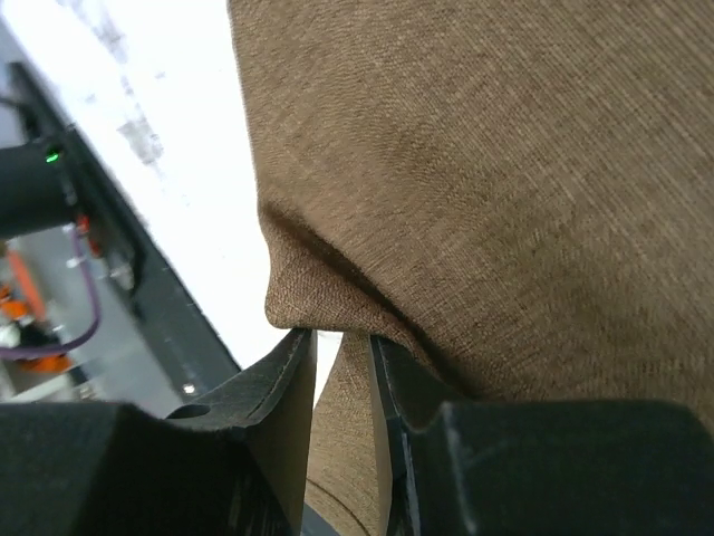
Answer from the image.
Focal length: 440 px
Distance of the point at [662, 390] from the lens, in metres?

approx. 0.093 m

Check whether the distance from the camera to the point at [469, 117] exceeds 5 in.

no

